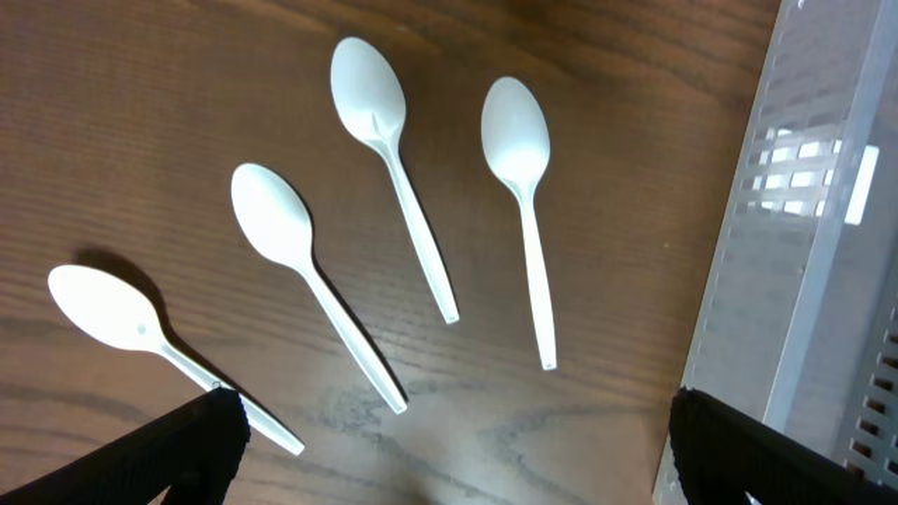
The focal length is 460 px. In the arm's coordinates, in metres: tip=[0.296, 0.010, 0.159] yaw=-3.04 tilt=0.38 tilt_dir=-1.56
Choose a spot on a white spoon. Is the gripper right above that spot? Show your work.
White spoon: at (512, 121)
Going straight down, the gripper lands at: (440, 287)
Error right in the image ≈ 0.040 m
Error up in the image ≈ 0.093 m
Image right, in the arm's axes = (cos(yaw), sin(yaw)) = (cos(-3.04), sin(-3.04)) = (-0.995, -0.101)
Image up, in the arm's axes = (-sin(yaw), cos(yaw)) = (0.101, -0.995)
Move = error right × image right + error up × image up = 0.040 × (-0.995, -0.101) + 0.093 × (0.101, -0.995) = (-0.030, -0.097) m
Target = tip + move = (0.296, 0.010) + (-0.030, -0.097) = (0.266, -0.087) m
Distance to move = √((-0.030)² + (-0.097)²) = 0.102 m
Lined up (within 0.02 m)? 0.102 ≥ 0.02, so no
